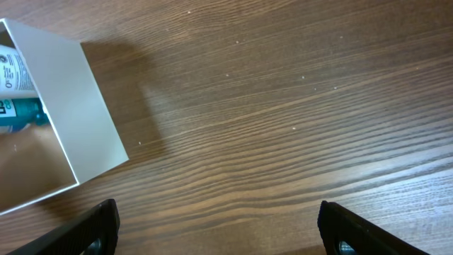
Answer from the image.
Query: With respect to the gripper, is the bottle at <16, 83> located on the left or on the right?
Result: left
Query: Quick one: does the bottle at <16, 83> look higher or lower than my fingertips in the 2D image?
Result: higher
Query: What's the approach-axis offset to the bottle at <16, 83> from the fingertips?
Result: around 16 cm
